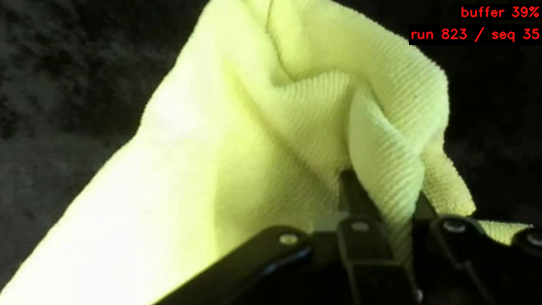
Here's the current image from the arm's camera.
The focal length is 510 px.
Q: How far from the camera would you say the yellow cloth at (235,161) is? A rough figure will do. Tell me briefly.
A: Estimated at 18 cm.
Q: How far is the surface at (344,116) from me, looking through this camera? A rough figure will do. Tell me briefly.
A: Close to 17 cm.
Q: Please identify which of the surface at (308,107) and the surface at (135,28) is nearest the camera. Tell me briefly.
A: The nearer one is the surface at (308,107).
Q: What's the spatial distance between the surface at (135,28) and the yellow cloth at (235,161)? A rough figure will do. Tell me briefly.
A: Roughly 7 cm in a straight line.
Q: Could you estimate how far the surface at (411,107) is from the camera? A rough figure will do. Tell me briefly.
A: The depth is 15 cm.
